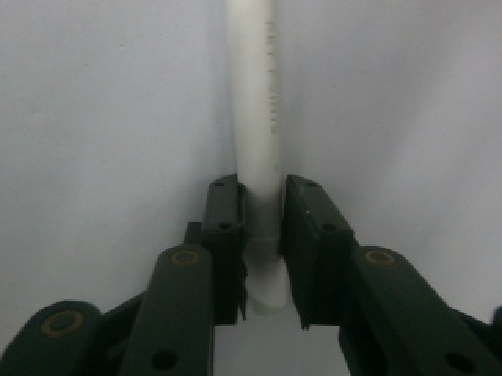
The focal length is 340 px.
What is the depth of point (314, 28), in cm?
9.8
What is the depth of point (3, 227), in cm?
9.9
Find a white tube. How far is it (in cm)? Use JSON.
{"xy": [254, 141], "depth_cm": 8.2}
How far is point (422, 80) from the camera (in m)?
0.108
